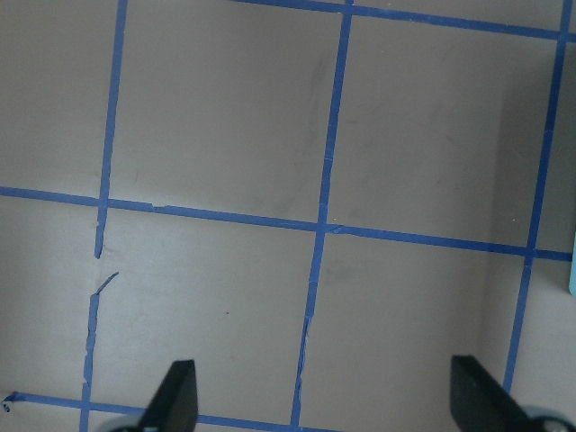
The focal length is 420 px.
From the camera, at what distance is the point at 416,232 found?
46.9cm

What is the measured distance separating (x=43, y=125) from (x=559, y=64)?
22.56 inches

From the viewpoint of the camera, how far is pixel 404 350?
48.1 centimetres

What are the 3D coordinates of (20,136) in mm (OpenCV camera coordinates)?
(-304, -86, 461)

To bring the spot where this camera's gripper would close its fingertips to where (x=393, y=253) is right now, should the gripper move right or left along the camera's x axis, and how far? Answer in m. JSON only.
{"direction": "right", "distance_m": 0.103}

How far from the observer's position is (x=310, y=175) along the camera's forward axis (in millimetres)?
464

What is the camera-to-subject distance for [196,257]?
0.472 m

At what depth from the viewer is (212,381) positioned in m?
0.484

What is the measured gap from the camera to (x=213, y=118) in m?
0.460

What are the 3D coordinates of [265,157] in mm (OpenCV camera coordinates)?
(-32, -62, 463)

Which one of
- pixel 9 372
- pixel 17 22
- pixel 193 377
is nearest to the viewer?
pixel 193 377

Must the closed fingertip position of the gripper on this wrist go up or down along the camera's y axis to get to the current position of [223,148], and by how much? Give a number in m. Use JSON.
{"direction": "up", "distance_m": 0.132}

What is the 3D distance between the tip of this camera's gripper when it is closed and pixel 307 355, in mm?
338

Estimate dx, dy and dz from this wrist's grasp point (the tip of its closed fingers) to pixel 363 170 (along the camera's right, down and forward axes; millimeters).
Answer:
(67, -108, 304)

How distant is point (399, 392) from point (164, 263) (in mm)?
310

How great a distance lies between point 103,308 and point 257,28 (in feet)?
1.179

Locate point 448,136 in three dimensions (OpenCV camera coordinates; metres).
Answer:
(0.172, -0.085, 0.461)

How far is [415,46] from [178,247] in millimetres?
343

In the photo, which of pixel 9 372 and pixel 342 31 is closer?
pixel 342 31

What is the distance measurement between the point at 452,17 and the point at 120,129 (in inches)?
15.11

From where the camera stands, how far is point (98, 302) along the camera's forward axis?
47.6cm

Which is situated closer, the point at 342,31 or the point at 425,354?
the point at 342,31

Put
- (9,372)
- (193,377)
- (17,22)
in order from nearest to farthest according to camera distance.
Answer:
(193,377), (17,22), (9,372)

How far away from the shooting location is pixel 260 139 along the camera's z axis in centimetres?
46.1

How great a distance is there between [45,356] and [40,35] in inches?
14.30

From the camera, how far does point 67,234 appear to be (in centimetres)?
47.0

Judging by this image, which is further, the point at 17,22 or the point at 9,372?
the point at 9,372
